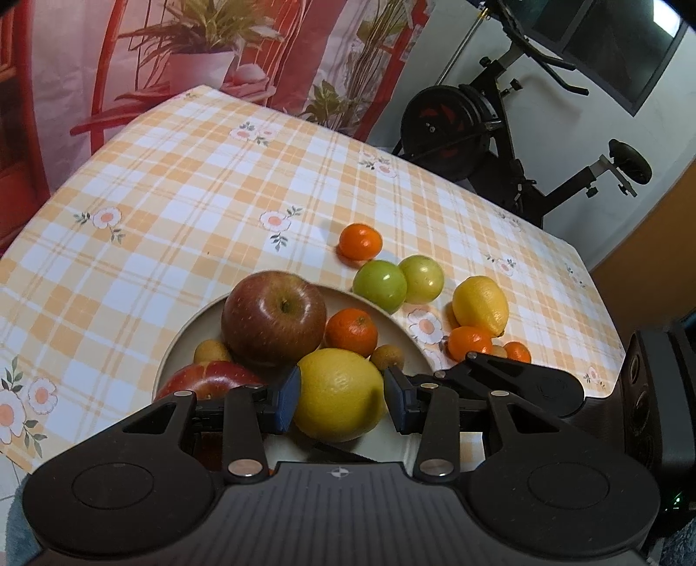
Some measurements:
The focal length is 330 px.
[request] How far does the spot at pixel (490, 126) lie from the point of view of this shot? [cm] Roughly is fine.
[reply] It's roughly 109 centimeters from the lens.
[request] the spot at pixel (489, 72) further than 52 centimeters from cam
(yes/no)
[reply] yes
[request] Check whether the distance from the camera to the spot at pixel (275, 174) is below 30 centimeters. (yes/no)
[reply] no
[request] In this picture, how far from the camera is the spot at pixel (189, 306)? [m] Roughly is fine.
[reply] Depth: 0.22 meters.
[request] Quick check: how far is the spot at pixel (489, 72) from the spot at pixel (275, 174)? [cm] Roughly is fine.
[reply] Around 123 centimeters, point to point.
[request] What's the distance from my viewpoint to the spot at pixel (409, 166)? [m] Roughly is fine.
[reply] 0.51 meters, roughly.
